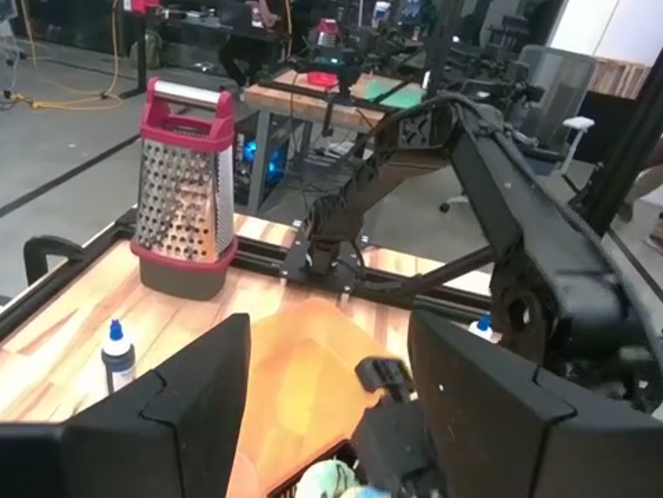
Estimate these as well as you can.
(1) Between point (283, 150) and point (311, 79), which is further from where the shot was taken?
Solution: I'd go with point (283, 150).
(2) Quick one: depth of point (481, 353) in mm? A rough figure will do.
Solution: Approximately 84 mm.
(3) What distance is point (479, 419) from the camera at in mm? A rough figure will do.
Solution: Point (479, 419) sits about 76 mm away.
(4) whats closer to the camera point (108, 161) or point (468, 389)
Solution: Point (468, 389) is in front.
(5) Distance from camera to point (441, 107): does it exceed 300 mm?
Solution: Yes.
